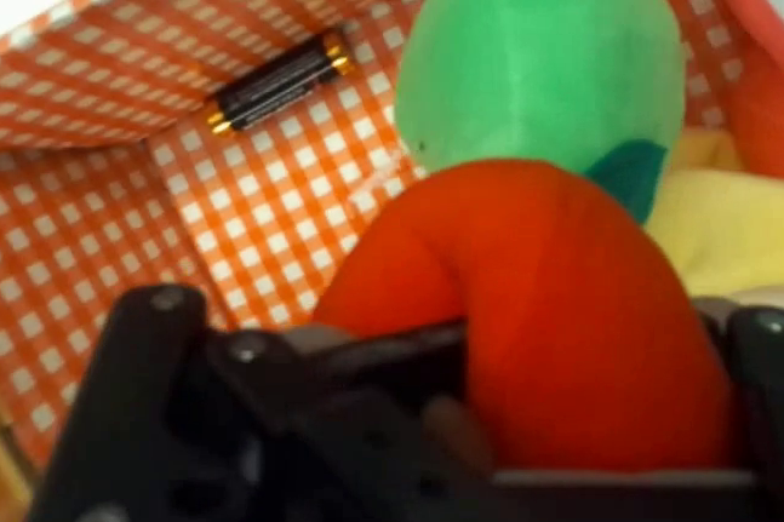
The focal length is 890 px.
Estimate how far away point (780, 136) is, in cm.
22.4
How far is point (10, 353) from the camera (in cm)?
22.2
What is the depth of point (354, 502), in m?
0.085
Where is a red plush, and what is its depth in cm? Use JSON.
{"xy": [537, 293], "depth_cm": 12.2}
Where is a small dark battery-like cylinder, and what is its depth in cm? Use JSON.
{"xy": [279, 84], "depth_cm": 27.1}
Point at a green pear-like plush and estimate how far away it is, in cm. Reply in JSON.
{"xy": [544, 32], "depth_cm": 17.6}
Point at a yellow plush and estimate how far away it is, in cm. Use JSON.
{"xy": [778, 231], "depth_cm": 21.3}
